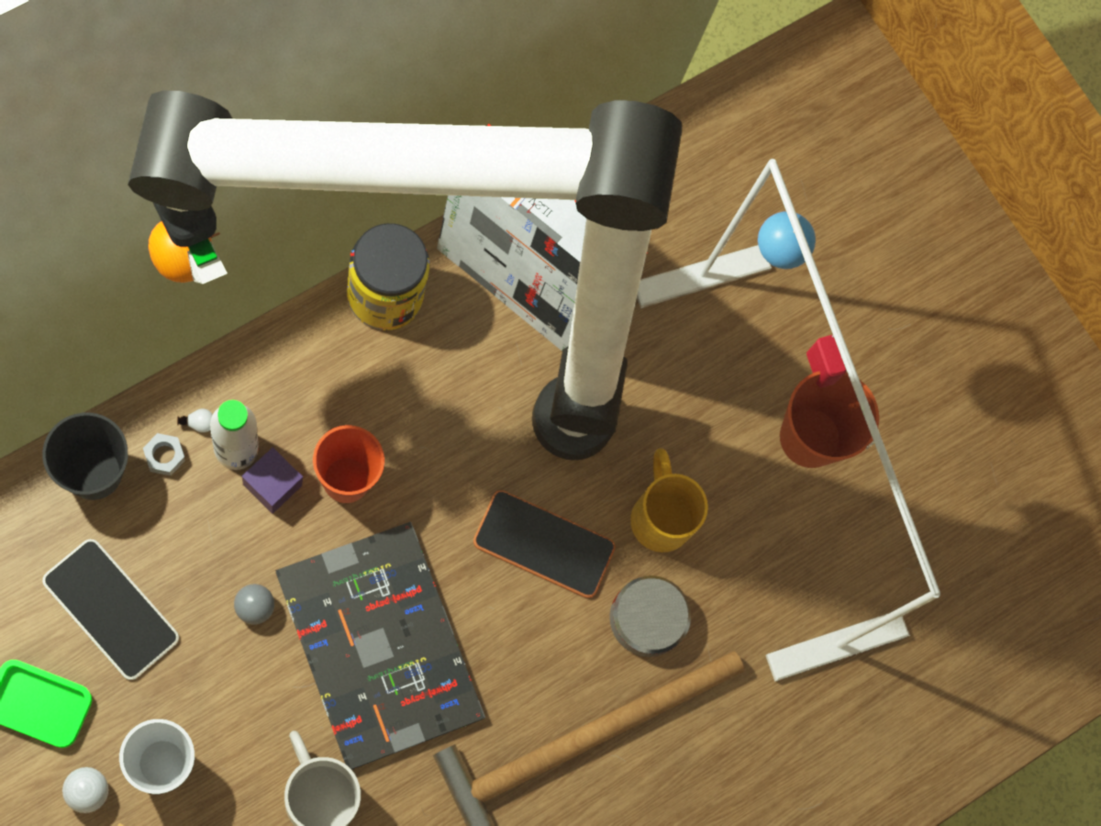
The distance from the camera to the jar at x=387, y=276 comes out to 2.15 metres.
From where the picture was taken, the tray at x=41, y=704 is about 2.12 metres away.
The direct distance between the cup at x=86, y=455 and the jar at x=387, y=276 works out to 0.38 metres.
